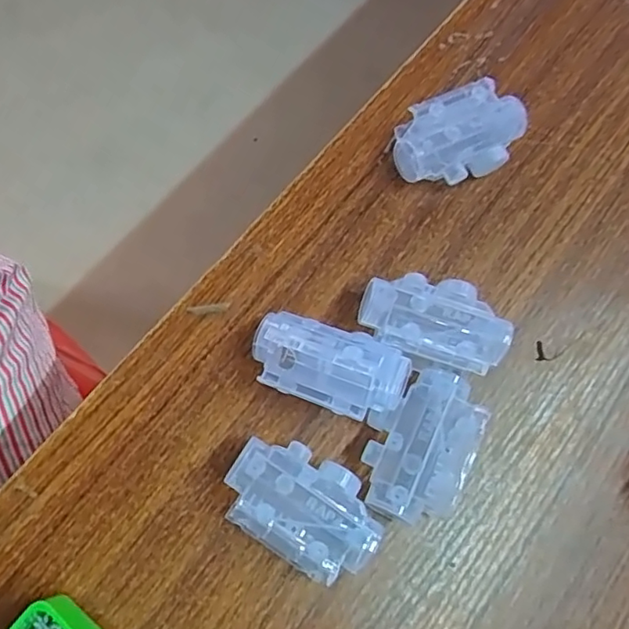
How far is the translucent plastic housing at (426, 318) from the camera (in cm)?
29.1
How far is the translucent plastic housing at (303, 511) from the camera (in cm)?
26.5
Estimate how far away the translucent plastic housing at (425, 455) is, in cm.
27.5
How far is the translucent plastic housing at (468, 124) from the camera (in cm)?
31.8
